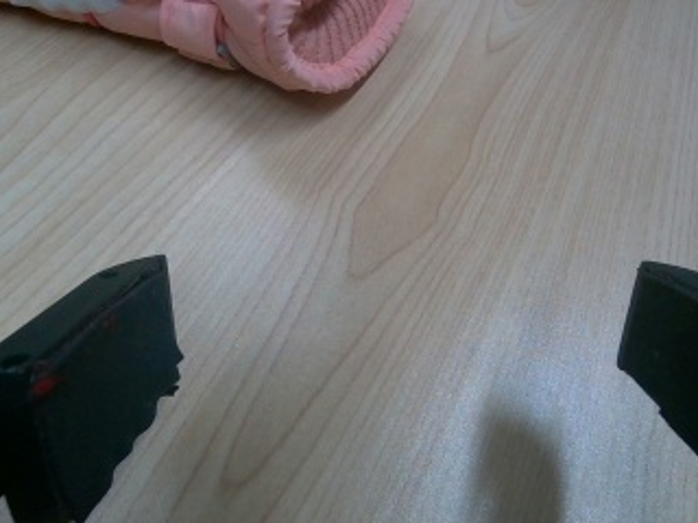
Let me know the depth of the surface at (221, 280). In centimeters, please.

12.2

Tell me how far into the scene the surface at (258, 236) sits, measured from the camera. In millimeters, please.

130

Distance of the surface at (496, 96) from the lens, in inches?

6.9

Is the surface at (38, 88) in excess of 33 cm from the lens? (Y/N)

N

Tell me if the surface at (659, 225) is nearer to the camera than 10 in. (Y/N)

Y

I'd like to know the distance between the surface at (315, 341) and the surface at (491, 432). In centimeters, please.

4.5

